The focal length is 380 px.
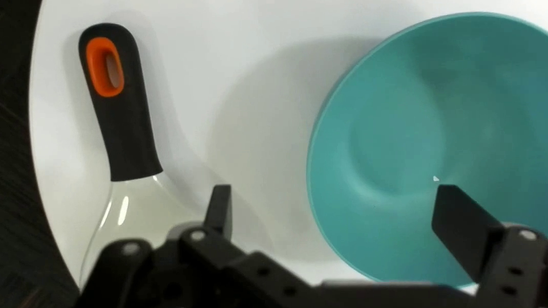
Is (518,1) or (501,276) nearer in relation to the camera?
(501,276)

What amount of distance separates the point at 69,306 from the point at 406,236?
1202 millimetres

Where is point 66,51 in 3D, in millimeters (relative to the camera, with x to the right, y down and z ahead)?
(-143, -71, 255)

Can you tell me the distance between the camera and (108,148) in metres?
0.246

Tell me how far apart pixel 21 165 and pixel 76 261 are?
0.910 metres

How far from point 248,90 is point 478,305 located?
22.5 centimetres

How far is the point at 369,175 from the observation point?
312mm

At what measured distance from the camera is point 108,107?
0.782 ft

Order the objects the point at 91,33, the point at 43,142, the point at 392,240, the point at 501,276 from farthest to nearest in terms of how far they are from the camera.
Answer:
1. the point at 392,240
2. the point at 43,142
3. the point at 91,33
4. the point at 501,276

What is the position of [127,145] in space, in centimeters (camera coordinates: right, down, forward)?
(-9.7, -0.6, 24.5)

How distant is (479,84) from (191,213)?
23.7 cm

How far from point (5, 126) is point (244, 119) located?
0.983 metres

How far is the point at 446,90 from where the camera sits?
11.48 inches

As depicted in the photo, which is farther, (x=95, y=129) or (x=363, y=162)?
(x=363, y=162)

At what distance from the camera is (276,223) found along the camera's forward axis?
0.318 meters

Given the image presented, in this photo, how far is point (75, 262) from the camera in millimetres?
287

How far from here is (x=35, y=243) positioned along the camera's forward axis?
108.8 cm

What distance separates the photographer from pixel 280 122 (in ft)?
0.953

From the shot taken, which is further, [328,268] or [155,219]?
[328,268]

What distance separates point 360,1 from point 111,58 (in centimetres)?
17.6

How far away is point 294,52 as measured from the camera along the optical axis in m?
0.276

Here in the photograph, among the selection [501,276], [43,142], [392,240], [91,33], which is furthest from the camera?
[392,240]

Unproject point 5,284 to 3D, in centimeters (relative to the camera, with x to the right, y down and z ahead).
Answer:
(-82.3, 40.1, 111.9)
